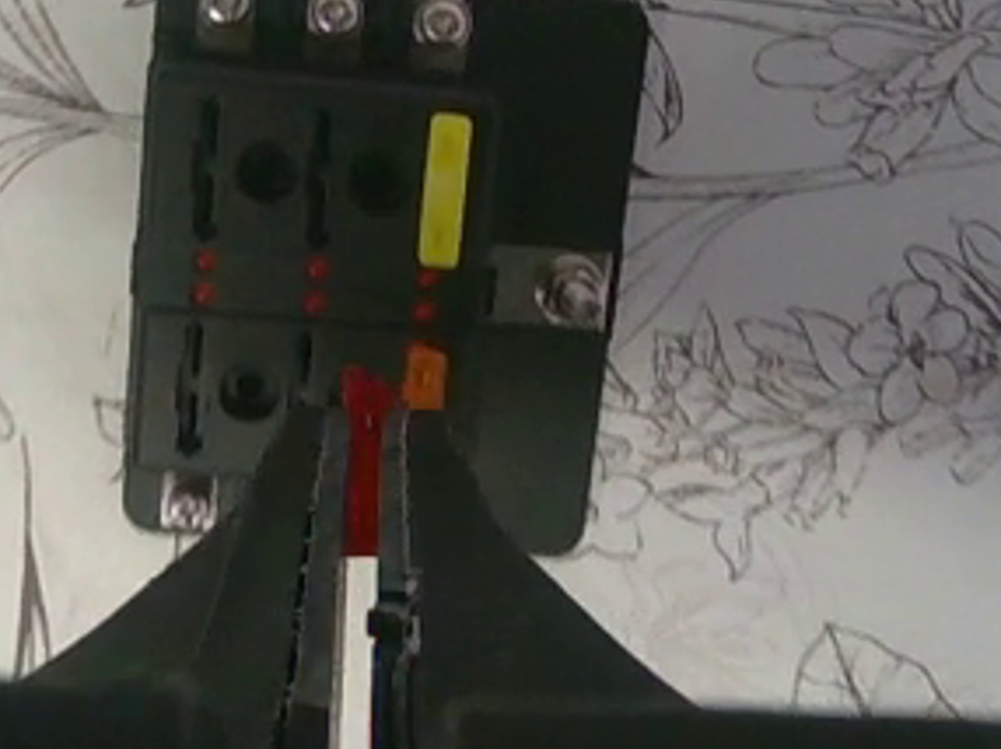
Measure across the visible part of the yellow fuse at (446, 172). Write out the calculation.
True size ≈ 2.0 cm
Edges: (438, 268), (451, 115)
Apparent size = √((451 − 438)² + (268 − 115)²) = 154 px
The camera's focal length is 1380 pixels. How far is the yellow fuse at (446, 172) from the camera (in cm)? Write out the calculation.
Depth = focal length × true size / apparent size = 1380 × 2.0 / 154 = 17.9 cm
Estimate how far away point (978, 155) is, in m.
0.210
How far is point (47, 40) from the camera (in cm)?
19.7
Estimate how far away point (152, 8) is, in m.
0.197
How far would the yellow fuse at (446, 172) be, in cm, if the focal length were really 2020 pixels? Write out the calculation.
Depth = focal length × true size / apparent size = 2020 × 2.0 / 154 = 26.2 cm
